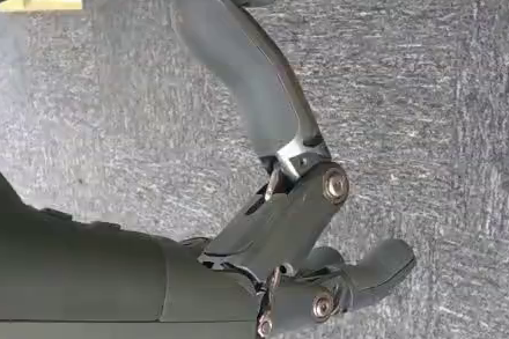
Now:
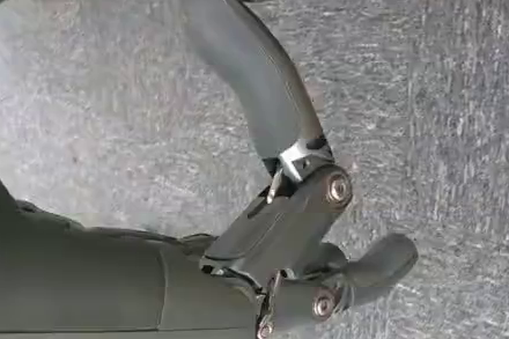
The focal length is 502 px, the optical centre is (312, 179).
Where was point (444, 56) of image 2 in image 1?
[499, 52]
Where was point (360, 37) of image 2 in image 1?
[401, 37]
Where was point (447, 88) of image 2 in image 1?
[502, 88]
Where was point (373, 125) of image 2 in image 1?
[415, 132]
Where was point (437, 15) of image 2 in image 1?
[491, 9]
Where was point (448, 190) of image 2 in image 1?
[502, 200]
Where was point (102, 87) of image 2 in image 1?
[113, 104]
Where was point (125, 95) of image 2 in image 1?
[137, 111]
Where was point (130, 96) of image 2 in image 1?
[142, 112]
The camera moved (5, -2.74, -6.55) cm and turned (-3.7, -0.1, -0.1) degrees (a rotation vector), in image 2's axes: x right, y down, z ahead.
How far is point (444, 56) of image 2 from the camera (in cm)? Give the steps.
In image 1: (499, 52)
Lens distortion: small
Without the rotation = (499, 52) rotated by (3.7, 0.1, 0.1) degrees = (504, 17)
Parallax in x = 504 − 444 = 60 px
Pixels from centre = 504 − 312 = 192 px
Depth = (focal length × move right − pixels from centre × move ahead) / parallax = (502 × 5 − 192 × (-6.55)) / 60 = (2510 − (-1257.6)) / 60 = 3767.6 / 60 = 62.8 cm
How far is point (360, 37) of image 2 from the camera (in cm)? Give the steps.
In image 1: (401, 37)
Lens distortion: small
Without the rotation = (401, 37) rotated by (3.7, 0.1, 0.1) degrees = (404, 1)
Parallax in x = 404 − 360 = 44 px
Pixels from centre = 404 − 312 = 92 px
Depth = (focal length × move right − pixels from centre × move ahead) / parallax = (502 × 5 − 92 × (-6.55)) / 44 = (2510 − (-602.6)) / 44 = 3112.6 / 44 = 70.7 cm
